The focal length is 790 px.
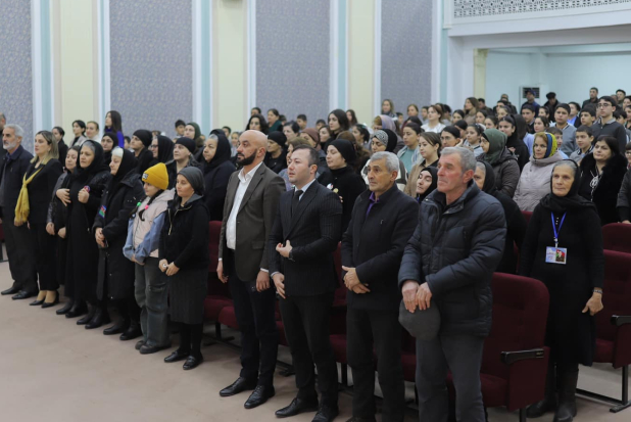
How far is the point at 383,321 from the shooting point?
378 centimetres

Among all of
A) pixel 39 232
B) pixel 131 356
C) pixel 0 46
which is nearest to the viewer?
pixel 131 356

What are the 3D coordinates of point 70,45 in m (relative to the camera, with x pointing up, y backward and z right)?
(2.23, -10.54, -3.31)

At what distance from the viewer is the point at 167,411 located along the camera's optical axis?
4.43 metres

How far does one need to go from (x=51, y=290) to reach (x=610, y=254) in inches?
174

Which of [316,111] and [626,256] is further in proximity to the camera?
[316,111]

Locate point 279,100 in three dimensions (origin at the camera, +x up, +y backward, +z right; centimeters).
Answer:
(182, -1299, -60)

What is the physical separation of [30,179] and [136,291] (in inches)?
65.9

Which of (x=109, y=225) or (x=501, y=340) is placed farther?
(x=109, y=225)

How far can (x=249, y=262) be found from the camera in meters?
4.46

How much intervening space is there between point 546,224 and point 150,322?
2763 mm

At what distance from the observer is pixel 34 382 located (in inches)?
192

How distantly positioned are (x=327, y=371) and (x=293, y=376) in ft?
2.70

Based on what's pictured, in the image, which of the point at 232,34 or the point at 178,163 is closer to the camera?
the point at 178,163

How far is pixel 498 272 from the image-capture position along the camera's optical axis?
13.9 feet

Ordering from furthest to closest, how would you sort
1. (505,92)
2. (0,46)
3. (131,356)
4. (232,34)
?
(505,92) > (232,34) > (0,46) > (131,356)

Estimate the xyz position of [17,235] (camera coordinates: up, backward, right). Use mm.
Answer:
(-209, -6725, -2542)

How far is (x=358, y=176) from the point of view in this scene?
202 inches

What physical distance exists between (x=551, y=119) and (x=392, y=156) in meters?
10.1

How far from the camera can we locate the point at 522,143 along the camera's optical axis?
707 centimetres

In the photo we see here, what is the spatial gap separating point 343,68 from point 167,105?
138 inches

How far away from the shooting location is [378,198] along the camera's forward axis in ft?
12.5

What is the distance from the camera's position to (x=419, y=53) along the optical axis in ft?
48.8
